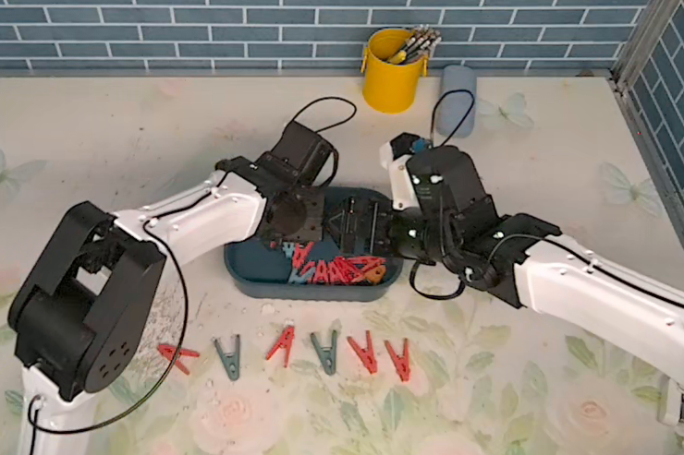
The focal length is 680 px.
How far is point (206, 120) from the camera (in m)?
1.170
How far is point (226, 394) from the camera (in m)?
0.871
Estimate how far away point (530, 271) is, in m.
0.598
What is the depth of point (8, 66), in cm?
126.0
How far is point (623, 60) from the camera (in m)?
1.243
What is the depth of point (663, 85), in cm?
117.4
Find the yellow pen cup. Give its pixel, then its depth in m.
(391, 84), 1.148 m
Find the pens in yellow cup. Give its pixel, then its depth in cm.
(418, 47), 105.4 cm
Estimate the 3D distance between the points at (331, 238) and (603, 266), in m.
0.314
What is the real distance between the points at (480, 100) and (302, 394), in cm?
59.7
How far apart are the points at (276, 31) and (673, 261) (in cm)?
72.1
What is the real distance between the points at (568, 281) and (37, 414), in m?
0.461
